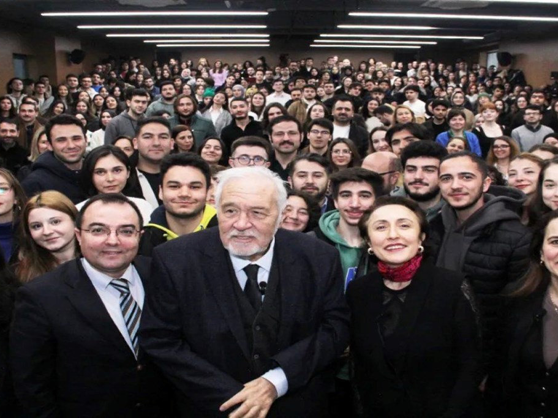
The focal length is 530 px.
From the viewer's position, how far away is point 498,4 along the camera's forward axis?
9.86 meters

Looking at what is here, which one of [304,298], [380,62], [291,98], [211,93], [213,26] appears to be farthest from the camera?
[380,62]

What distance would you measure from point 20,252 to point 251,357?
1.48m

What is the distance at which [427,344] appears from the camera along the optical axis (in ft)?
6.75

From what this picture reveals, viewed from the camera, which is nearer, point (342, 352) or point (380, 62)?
point (342, 352)

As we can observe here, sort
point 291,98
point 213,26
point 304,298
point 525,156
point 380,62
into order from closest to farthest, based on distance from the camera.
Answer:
point 304,298
point 525,156
point 291,98
point 213,26
point 380,62

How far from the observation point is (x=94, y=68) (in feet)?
51.9

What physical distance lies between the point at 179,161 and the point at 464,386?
193 cm

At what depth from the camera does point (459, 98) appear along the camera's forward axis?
8.91m

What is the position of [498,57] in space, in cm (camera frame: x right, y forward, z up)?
(734, 1745, 508)

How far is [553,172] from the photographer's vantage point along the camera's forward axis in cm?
309

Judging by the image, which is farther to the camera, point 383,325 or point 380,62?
point 380,62

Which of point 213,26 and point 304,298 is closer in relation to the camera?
point 304,298

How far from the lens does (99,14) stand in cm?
1139

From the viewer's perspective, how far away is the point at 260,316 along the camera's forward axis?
1.94 meters

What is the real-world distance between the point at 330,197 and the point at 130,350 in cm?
191

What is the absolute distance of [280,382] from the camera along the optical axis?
191 centimetres

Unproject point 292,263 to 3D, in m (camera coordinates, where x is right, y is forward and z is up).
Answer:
(0.05, 2.04, -0.21)

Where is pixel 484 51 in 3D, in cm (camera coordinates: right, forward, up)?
(776, 1974, 595)

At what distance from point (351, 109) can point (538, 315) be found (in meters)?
3.98

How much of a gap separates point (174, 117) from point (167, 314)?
5.00 m

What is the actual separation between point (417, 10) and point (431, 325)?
9862 mm

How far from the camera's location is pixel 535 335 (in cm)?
219
